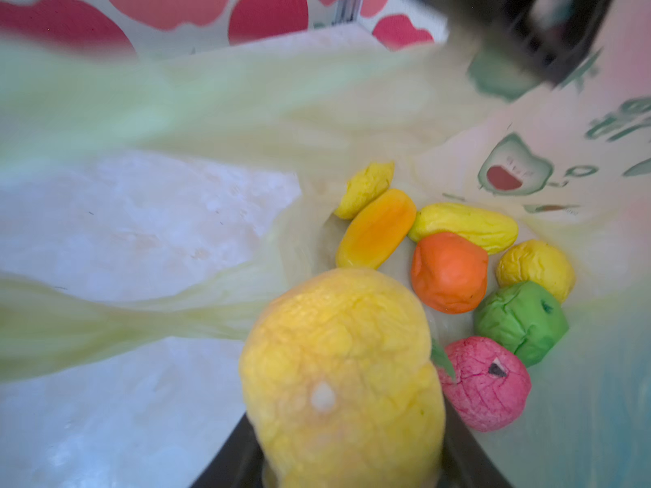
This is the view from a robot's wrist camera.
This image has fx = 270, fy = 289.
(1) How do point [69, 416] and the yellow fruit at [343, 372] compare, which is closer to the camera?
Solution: The yellow fruit at [343, 372] is in front.
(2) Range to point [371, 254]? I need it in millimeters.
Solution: Around 267 millimeters.
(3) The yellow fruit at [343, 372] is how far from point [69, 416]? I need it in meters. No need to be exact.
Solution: Roughly 0.25 meters in a straight line.
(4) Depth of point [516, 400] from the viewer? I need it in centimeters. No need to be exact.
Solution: Approximately 20 centimeters.
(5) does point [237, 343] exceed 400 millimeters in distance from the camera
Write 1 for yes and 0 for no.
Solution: 0
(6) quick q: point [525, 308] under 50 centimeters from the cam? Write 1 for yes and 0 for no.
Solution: 1
